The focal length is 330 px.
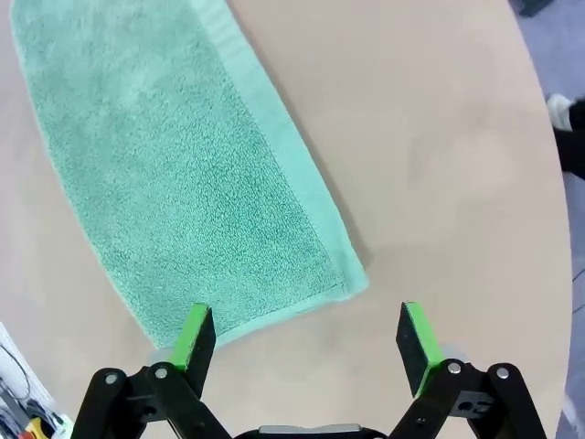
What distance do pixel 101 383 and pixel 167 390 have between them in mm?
22

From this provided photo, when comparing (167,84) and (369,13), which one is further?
(167,84)

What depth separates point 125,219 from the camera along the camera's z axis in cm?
22.3

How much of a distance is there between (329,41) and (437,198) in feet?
0.38

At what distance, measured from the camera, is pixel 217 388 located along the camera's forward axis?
10.19 inches

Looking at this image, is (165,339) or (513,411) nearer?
(513,411)

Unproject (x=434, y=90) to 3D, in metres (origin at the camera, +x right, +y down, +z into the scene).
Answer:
(0.085, -0.081, 0.176)

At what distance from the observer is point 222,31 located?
0.18 metres

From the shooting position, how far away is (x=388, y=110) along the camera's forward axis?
0.601 feet

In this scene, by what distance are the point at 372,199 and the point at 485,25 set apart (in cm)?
14.1

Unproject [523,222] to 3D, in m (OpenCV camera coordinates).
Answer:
(0.159, -0.001, 0.191)

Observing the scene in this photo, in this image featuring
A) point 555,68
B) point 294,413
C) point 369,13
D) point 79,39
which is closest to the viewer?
point 369,13

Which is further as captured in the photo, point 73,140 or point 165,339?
point 165,339

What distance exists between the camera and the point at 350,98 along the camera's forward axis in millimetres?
184

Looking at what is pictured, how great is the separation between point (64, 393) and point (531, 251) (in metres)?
0.51

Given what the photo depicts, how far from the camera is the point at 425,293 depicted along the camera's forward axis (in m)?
0.21

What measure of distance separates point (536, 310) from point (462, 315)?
7.0 centimetres

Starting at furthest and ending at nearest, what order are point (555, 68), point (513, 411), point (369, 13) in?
point (555, 68) > point (369, 13) > point (513, 411)

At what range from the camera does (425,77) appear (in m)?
0.17

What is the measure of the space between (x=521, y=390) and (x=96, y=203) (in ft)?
0.89

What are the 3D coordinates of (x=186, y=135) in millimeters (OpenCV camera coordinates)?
(-69, -57, 201)

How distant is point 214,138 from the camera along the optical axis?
0.20m

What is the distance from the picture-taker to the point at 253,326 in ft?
0.77
